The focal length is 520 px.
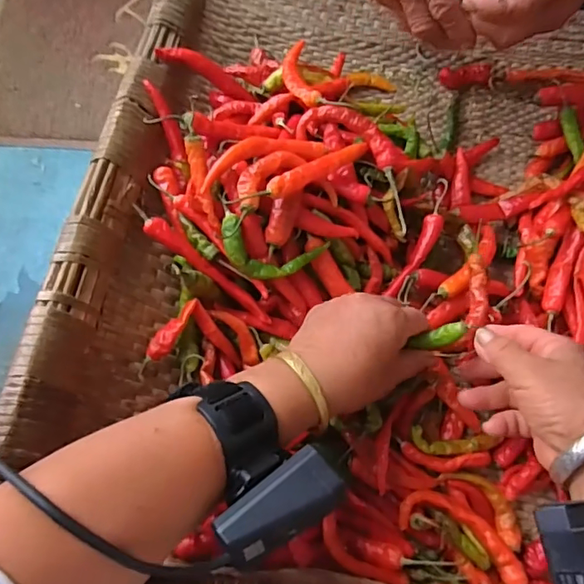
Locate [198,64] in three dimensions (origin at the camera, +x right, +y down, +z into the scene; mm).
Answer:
(-83, -200, 464)

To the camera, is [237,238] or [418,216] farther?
[418,216]

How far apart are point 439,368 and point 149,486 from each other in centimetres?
24.6

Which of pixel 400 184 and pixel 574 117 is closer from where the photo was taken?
pixel 400 184

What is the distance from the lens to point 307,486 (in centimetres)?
26.9

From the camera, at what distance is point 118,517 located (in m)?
0.232

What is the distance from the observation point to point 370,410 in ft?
1.268

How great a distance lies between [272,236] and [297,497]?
190 millimetres

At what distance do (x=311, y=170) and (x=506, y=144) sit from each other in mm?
236

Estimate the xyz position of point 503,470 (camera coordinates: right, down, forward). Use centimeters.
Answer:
(16.0, 13.6, 38.8)

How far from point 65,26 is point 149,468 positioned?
1018mm

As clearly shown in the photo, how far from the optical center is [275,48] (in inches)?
21.32

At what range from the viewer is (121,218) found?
38.5cm

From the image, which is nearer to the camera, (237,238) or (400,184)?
(237,238)

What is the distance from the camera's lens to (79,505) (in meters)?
0.229

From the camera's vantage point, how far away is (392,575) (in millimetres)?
353

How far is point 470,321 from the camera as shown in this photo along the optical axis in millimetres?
384

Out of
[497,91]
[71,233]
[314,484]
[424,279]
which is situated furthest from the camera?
[497,91]

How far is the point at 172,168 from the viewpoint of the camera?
429 mm

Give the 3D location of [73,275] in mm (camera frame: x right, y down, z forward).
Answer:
(-146, -11, 344)

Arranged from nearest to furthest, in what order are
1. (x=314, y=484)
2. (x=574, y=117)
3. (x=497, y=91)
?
1. (x=314, y=484)
2. (x=574, y=117)
3. (x=497, y=91)

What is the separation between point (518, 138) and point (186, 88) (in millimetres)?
317

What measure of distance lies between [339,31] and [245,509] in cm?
47.9
